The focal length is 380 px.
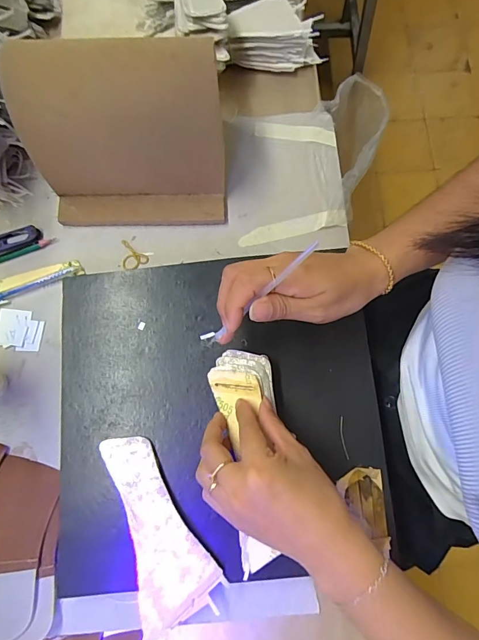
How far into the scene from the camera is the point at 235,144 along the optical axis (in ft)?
1.517

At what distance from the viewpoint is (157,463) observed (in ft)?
1.154

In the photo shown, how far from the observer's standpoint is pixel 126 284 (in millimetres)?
399

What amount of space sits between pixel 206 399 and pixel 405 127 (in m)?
1.346

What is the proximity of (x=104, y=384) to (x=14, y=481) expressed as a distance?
0.418ft

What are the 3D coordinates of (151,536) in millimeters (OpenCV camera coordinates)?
(-78, 191, 333)

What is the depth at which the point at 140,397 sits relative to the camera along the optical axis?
37.2cm

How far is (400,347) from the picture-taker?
393 millimetres

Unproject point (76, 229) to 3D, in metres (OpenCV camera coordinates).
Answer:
(-0.181, -0.100, 0.436)

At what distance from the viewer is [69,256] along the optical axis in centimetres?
43.0

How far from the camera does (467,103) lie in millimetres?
1350

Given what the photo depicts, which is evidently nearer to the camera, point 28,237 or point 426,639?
point 426,639

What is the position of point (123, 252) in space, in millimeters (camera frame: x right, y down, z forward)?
(-128, -74, 429)

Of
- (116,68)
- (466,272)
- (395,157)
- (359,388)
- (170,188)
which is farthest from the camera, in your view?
(395,157)

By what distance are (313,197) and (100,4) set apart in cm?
39.1

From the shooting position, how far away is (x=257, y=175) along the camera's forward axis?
45.3 centimetres

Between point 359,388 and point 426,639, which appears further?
point 359,388

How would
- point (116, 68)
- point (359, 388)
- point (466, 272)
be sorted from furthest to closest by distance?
point (359, 388)
point (116, 68)
point (466, 272)

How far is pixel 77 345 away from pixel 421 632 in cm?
36.2

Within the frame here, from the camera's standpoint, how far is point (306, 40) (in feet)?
1.501

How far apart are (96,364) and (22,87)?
9.77 inches

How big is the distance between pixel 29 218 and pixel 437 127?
4.602 feet
